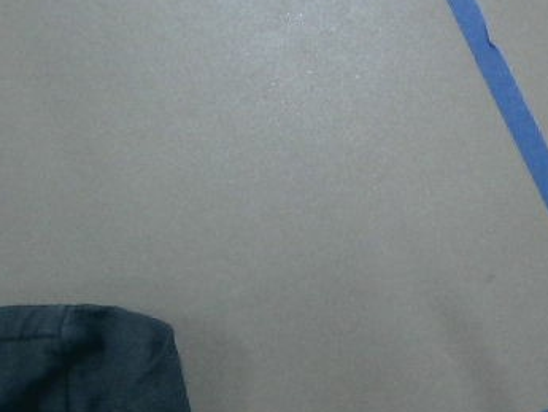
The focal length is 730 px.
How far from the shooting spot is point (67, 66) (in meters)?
0.279

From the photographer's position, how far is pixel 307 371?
0.823 feet

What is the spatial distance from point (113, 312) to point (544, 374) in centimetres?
14.8

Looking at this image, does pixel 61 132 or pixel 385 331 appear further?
pixel 61 132

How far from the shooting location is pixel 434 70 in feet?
0.890

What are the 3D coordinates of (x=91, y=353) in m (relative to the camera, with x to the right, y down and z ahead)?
(-0.062, 0.051, 0.251)

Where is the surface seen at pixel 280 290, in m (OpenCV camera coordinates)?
(0.002, 0.030, 0.257)

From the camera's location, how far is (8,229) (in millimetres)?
267

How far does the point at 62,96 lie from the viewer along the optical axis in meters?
0.277

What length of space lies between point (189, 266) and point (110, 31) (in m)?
0.096

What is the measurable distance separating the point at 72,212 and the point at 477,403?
0.157 metres

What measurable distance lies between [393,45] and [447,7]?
0.025 metres

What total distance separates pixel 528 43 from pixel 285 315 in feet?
0.440

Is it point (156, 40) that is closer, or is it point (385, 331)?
point (385, 331)

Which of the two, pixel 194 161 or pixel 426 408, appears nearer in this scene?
pixel 426 408

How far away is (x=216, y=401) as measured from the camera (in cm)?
25.1

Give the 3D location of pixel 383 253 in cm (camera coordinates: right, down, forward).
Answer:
(3.9, 1.7, 25.8)

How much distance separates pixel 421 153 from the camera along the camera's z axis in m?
0.265

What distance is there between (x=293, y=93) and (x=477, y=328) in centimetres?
10.7

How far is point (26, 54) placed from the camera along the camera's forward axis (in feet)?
0.923

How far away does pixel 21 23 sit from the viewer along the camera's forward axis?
0.932ft
